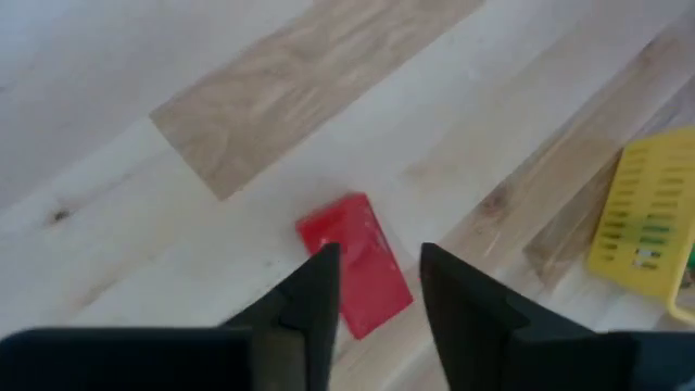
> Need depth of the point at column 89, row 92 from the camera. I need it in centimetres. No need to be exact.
Close to 14 cm.
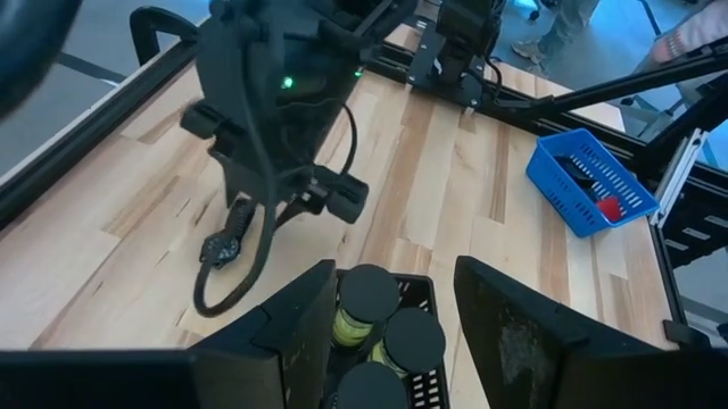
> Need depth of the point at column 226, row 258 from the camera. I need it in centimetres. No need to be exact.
Close to 36 cm.
